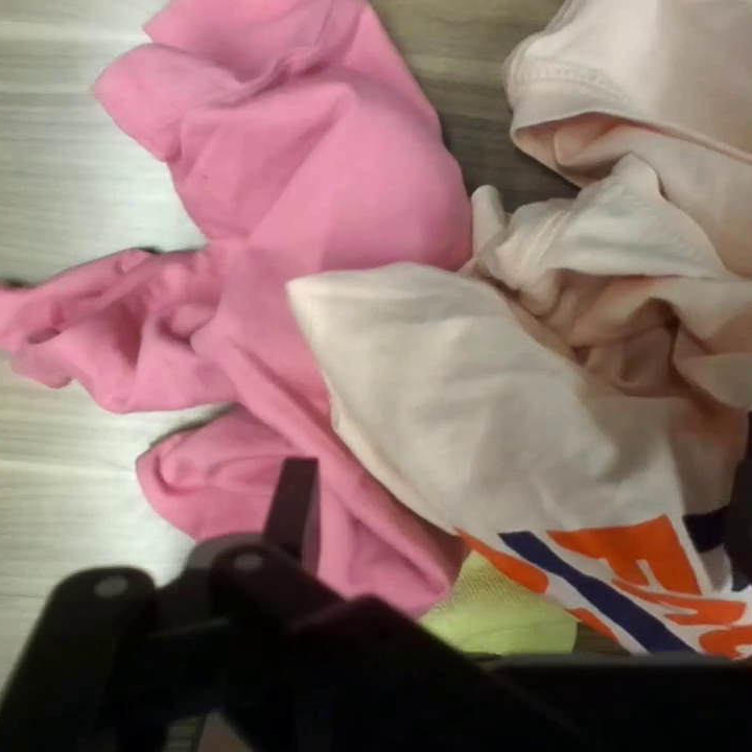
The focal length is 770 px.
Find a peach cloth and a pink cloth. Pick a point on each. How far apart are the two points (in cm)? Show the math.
Peach cloth: at (725, 311), depth ≈ 22.0 cm
Pink cloth: at (269, 100), depth ≈ 23.8 cm
Difference across the image ≈ 14.9 cm
Depth difference = 23.8 − 22.0 = 1.8 cm
Total distance = √(difference across the image² + depth difference²) = √(14.9² + 1.8²) = 15.0 cm
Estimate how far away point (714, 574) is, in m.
0.194
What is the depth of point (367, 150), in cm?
24.2
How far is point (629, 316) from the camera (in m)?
0.235
